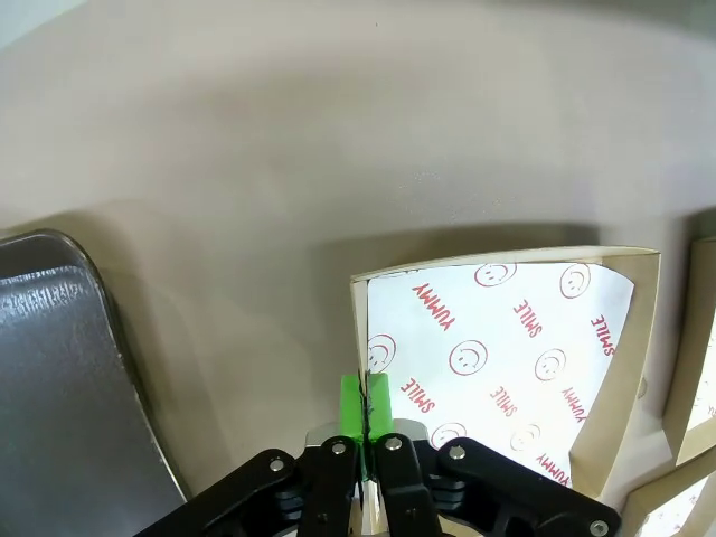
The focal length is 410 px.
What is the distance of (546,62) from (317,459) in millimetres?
170

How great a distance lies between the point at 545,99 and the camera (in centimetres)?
14.6

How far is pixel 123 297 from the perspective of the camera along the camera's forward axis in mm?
161

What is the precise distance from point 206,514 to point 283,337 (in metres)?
0.10

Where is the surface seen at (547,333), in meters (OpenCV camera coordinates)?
(0.087, 0.028, 0.170)

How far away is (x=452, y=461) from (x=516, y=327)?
0.09 m

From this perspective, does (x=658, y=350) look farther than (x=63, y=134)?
Yes

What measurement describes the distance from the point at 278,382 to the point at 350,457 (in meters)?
0.08

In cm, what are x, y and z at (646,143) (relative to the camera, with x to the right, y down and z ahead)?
(13.8, -6.2, 15.1)

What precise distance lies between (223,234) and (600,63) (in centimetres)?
18.2

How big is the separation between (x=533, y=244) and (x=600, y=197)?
4.1 centimetres

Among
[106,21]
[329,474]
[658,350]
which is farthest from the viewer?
[658,350]

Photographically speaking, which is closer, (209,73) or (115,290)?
(209,73)

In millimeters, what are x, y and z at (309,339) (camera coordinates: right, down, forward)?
(-20, 28, 169)

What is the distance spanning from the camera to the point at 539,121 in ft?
0.49

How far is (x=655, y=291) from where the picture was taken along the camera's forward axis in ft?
0.49

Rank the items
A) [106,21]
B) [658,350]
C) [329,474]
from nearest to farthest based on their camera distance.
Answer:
[329,474] < [106,21] < [658,350]

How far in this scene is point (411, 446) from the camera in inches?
4.02

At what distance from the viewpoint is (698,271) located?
0.16 m

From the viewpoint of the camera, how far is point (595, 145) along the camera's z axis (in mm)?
151

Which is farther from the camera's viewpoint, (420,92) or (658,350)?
(658,350)

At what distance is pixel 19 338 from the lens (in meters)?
0.16

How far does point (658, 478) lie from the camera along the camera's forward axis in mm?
214
